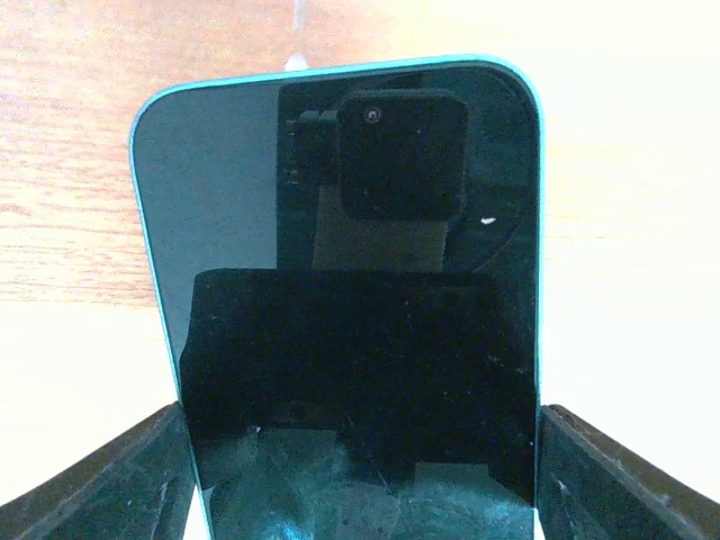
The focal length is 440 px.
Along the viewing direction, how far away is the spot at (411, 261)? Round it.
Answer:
Depth: 8 centimeters.
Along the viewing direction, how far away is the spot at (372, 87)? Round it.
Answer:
Depth: 7 centimeters.
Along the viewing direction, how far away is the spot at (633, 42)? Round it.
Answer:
Depth: 13 centimeters.
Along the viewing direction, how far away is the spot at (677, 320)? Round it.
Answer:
Depth: 14 centimeters.
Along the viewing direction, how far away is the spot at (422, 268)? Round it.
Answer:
Depth: 8 centimeters.
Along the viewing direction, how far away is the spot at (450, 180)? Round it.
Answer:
Depth: 8 centimeters.
